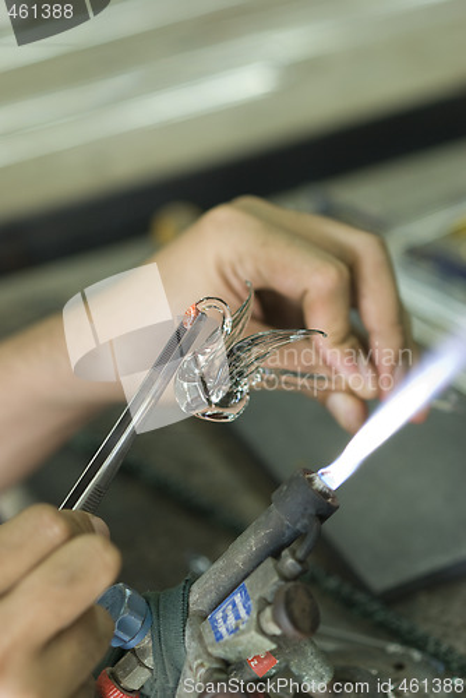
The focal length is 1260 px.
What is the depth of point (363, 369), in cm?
54.7
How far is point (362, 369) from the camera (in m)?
0.546
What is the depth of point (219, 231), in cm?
57.4
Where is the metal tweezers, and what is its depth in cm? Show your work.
Position in the image: (133, 419)
Opposite edges: (76, 508), (198, 312)
Apparent span = √((198 - 76)² + (508 - 312)²) = 231 px
Physical span ≈ 8.5 cm
Depth = focal length · physical span / apparent span = 1260 · 8.5 / 231 = 46.4 cm
